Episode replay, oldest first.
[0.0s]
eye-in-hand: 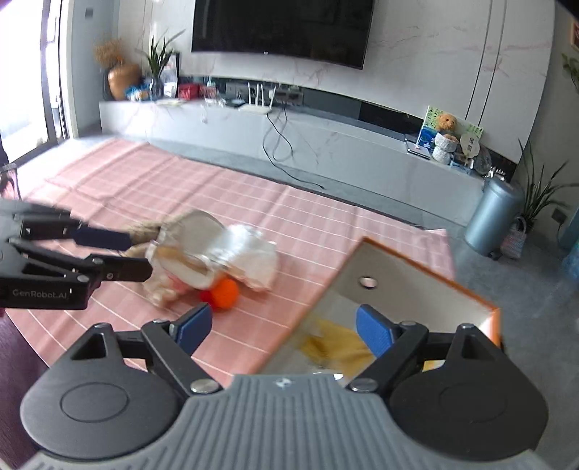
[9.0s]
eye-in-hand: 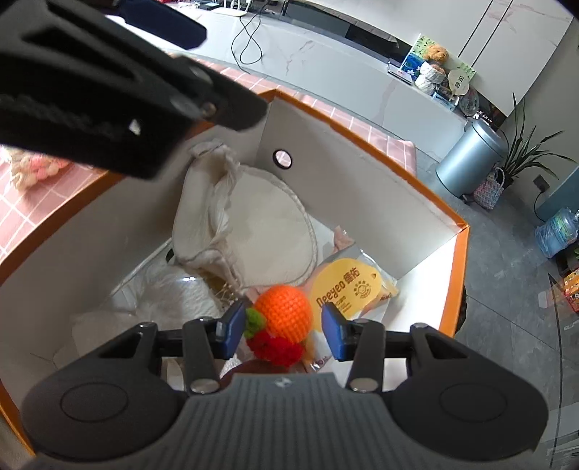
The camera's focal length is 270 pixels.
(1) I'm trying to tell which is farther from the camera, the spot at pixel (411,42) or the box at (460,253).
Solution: The spot at pixel (411,42)
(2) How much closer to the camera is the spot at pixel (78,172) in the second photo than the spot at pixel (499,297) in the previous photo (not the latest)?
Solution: 74.7 centimetres
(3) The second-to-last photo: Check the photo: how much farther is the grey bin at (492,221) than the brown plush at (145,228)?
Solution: 75.3 centimetres
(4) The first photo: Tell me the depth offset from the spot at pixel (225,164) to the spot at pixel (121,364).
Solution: -153.7 centimetres
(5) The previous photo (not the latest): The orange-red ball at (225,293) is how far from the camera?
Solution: 34.2 centimetres
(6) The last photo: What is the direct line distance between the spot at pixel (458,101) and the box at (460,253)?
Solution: 149.7 centimetres
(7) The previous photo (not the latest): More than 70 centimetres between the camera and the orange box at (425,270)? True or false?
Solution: False
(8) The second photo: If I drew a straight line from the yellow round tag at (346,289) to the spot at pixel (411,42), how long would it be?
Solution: 158.8 centimetres
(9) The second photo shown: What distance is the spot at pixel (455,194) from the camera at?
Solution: 122.9 centimetres
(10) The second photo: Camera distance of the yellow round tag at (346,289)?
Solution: 21.3 centimetres
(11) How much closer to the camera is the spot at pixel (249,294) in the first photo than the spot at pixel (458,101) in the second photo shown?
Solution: 75.0 centimetres
